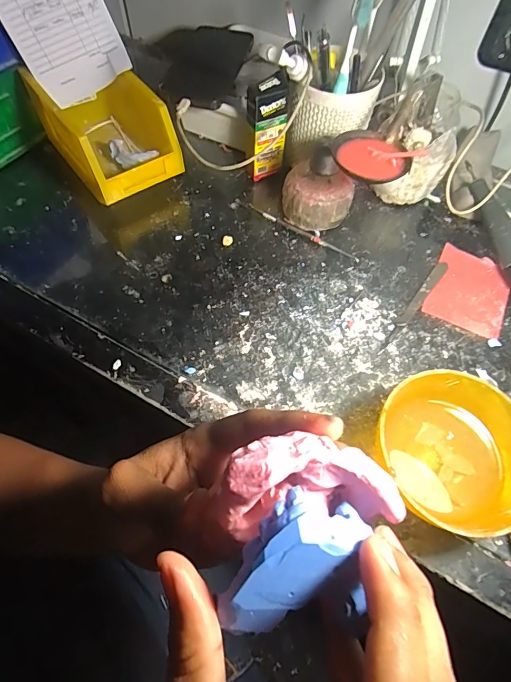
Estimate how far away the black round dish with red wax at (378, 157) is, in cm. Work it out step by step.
Edges: (333, 141), (407, 172)
True span across the view ≈ 7.3 cm
Apparent span = √((407 − 333)² + (172 − 141)²) = 80 px
Focal length ≈ 400 px
Depth = focal length × true span ÷ apparent span = 400 × 7.3 ÷ 80 = 36.5 cm
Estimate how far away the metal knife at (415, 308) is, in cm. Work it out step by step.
Edges: (444, 263), (378, 355)
True span across the view ≈ 11.6 cm
Apparent span = √((444 − 378)² + (355 − 263)²) = 113 px
Depth = focal length × true span ÷ apparent span = 400 × 11.6 ÷ 113 = 41.1 cm
